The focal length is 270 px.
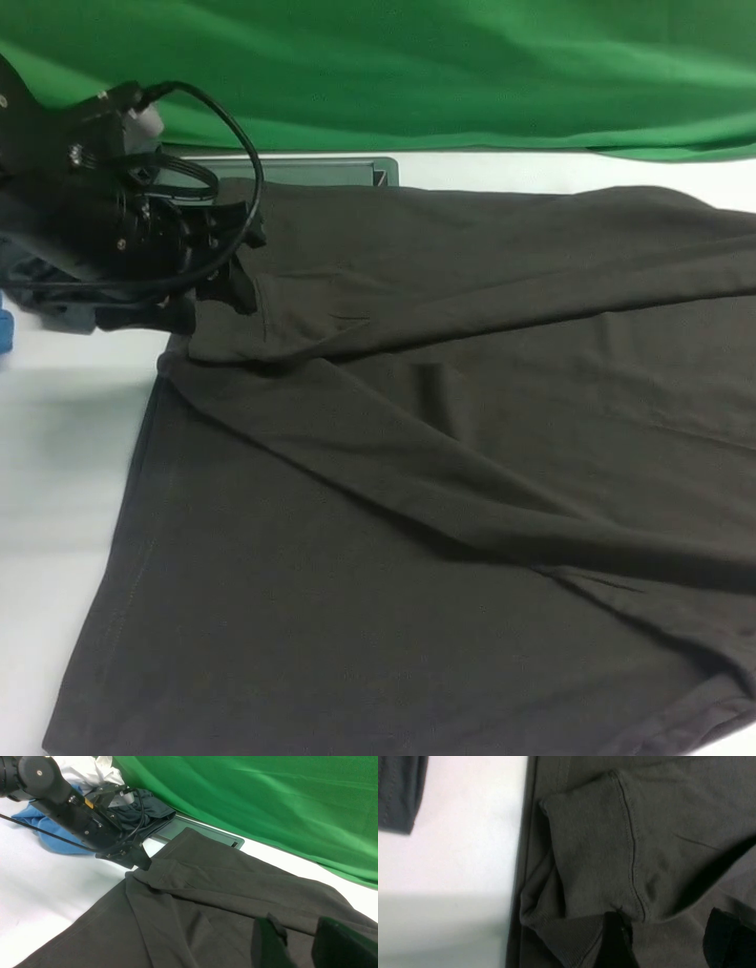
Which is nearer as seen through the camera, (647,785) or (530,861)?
(530,861)

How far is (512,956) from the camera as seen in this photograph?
168 millimetres

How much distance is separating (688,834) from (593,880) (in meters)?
0.11

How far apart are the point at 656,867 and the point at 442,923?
6.41 inches

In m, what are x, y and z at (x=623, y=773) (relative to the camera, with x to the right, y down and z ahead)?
(0.040, -0.067, 0.195)

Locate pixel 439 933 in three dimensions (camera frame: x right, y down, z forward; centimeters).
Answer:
(-7.3, 3.9, 15.2)

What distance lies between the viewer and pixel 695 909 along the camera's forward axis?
0.787 ft

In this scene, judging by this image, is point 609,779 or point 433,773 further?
point 609,779

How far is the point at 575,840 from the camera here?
0.18 metres

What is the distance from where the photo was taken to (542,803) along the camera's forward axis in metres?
0.17

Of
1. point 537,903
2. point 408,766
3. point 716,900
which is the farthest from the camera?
point 716,900

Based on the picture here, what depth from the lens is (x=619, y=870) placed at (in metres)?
0.20

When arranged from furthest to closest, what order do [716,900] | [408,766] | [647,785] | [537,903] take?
[716,900] → [647,785] → [537,903] → [408,766]

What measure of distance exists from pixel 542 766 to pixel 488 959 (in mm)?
127

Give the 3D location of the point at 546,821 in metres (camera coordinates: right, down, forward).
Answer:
(-0.014, -0.029, 0.177)

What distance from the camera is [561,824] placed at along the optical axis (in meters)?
0.18

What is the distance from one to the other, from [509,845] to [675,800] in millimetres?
144

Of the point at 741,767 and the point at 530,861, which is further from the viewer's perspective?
the point at 741,767

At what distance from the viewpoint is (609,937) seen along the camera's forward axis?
94 mm

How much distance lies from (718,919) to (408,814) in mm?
158

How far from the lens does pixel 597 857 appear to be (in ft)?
0.62

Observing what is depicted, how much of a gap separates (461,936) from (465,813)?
7.2cm

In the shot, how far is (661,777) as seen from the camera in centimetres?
21.4
